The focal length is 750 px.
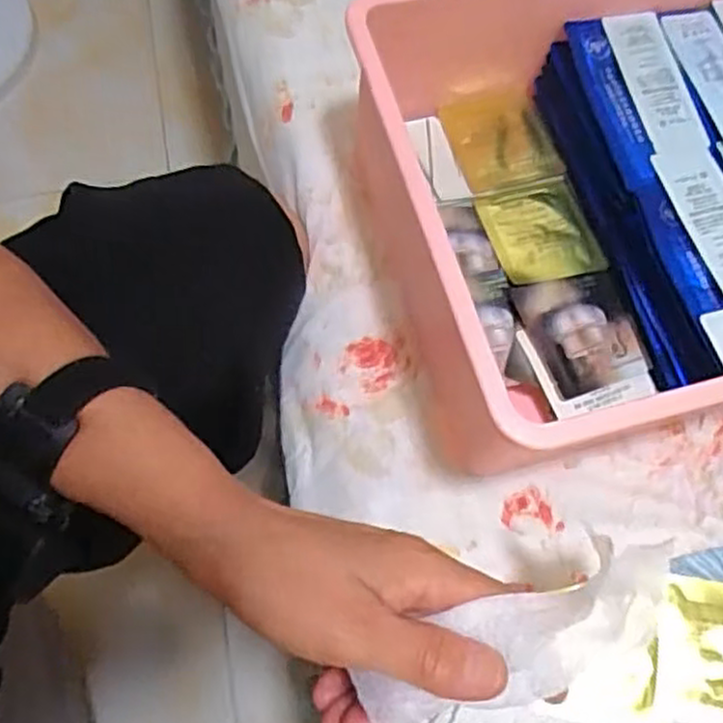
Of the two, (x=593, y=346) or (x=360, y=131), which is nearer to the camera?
(x=593, y=346)

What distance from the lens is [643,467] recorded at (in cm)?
39.8

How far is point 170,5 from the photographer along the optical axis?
96.2 cm

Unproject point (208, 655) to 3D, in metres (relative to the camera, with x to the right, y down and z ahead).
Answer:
(-0.156, 0.296, 0.789)

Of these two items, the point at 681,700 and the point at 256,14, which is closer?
the point at 681,700

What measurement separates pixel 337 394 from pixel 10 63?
0.92 meters

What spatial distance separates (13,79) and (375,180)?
840 mm

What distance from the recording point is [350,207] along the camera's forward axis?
0.44 metres

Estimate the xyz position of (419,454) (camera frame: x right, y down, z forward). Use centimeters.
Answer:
(3.0, 4.7, 39.7)

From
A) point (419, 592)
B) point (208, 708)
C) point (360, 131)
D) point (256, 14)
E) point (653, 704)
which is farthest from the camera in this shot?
point (208, 708)

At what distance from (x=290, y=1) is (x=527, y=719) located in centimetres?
44.8

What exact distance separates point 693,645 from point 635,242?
0.20m

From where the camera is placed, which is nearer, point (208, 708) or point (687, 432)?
point (687, 432)

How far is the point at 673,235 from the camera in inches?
15.03

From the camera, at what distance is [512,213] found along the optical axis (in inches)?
16.97

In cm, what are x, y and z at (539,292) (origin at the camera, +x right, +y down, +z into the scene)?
(9.7, -3.8, 40.8)

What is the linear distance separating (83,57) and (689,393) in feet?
3.22

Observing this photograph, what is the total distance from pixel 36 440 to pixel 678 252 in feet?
1.04

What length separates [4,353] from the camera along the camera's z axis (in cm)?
31.4

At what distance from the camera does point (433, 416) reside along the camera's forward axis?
39.9 centimetres

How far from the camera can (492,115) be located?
45.0 centimetres

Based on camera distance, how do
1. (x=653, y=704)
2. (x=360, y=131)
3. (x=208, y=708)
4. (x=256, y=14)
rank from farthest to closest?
(x=208, y=708)
(x=256, y=14)
(x=360, y=131)
(x=653, y=704)

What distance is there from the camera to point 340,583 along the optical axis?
284mm
